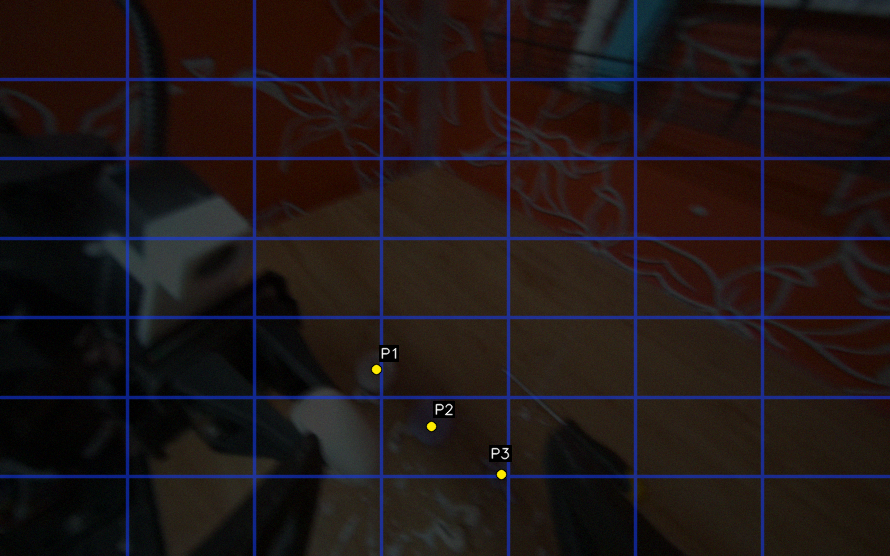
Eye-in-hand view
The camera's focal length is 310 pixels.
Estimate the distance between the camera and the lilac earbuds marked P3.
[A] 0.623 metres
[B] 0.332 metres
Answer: [B] 0.332 metres
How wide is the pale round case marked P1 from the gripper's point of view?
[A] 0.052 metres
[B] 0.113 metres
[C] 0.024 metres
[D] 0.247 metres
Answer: [A] 0.052 metres
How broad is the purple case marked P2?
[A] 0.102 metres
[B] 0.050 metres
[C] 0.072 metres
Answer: [B] 0.050 metres
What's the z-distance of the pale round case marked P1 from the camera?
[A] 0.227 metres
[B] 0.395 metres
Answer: [B] 0.395 metres
